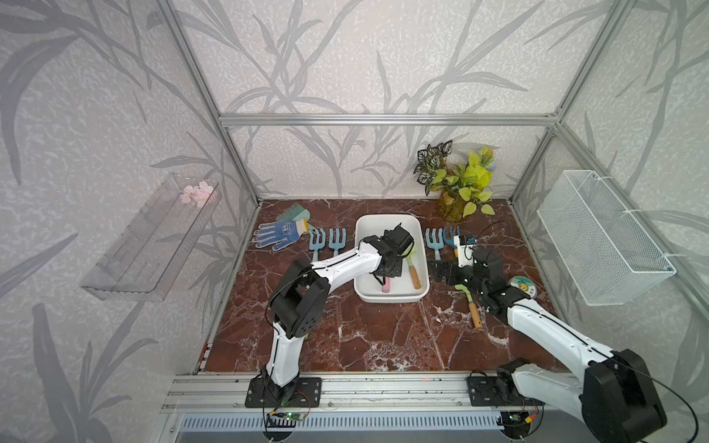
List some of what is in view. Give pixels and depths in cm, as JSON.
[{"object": "teal rake white handle", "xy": [317, 247], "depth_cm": 106.2}, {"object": "blue rake yellow handle", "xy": [445, 230], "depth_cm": 109.6}, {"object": "aluminium frame crossbar", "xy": [529, 120], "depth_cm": 95.8}, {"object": "blue white work glove", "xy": [277, 235], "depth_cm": 110.0}, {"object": "green potted plant", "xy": [462, 190], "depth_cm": 94.5}, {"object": "aluminium front rail", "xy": [446, 391], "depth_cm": 76.7}]
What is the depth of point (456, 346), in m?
0.834
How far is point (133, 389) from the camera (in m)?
0.650
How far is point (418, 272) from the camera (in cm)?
98.3
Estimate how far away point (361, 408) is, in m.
0.735
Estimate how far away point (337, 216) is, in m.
1.167
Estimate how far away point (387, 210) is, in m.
1.193
